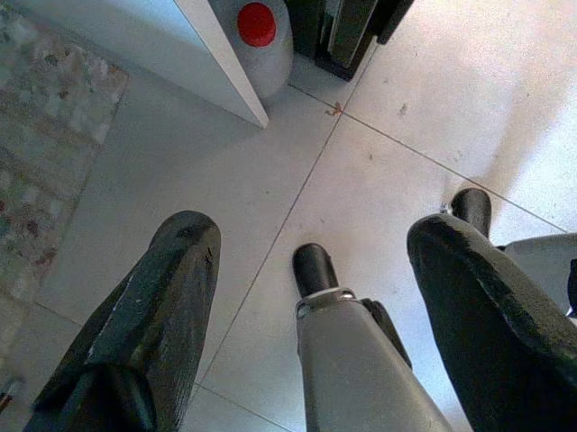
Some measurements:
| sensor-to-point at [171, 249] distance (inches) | 3.0 |
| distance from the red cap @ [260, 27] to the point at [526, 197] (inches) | 20.8 |
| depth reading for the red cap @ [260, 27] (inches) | 15.3 |
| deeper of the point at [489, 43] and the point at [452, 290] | point at [489, 43] |
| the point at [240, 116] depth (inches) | 23.7 |
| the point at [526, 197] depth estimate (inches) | 24.7 |
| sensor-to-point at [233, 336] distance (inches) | 25.9 |
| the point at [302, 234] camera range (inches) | 25.3 |
